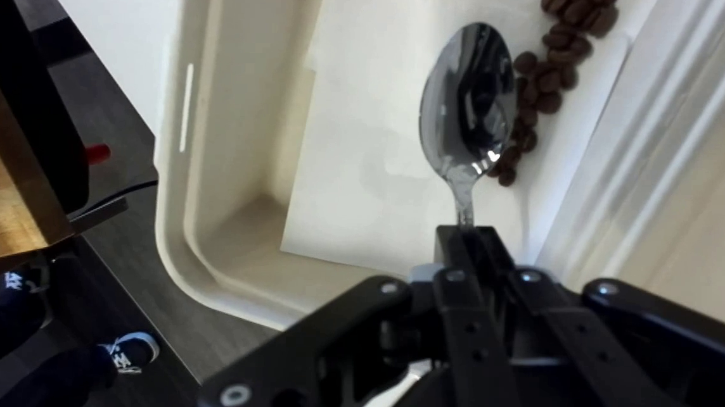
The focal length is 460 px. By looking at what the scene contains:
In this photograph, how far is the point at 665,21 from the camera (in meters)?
0.162

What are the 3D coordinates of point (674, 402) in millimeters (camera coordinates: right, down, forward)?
(50, 32, 72)

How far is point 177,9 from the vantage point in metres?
0.164

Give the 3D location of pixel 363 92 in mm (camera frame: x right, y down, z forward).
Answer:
(1, -47, 200)

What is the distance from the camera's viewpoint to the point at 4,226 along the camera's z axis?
42.4 cm

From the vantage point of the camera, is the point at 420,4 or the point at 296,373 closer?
the point at 296,373

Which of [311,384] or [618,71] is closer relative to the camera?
[311,384]

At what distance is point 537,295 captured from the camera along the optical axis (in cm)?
11.6

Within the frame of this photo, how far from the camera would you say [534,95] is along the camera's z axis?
0.182 meters

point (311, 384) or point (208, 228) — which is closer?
point (311, 384)

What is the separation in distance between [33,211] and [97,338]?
151.3 centimetres

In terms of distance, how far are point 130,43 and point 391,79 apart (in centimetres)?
13.1

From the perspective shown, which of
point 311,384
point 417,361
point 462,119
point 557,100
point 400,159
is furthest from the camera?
point 400,159

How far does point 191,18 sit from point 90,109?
4.433ft

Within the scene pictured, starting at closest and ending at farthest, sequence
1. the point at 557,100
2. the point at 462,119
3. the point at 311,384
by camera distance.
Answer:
the point at 311,384 < the point at 462,119 < the point at 557,100

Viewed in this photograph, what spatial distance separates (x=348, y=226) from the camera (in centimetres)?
22.2

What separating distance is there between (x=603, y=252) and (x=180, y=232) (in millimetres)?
173

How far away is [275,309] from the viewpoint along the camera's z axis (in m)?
0.204

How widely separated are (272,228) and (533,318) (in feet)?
0.505

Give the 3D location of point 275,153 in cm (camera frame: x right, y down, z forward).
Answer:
(-4.1, -2.4, 22.2)

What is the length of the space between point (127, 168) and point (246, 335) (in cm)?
62.8

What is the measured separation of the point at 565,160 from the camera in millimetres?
189

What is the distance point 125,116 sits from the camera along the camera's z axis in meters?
1.296
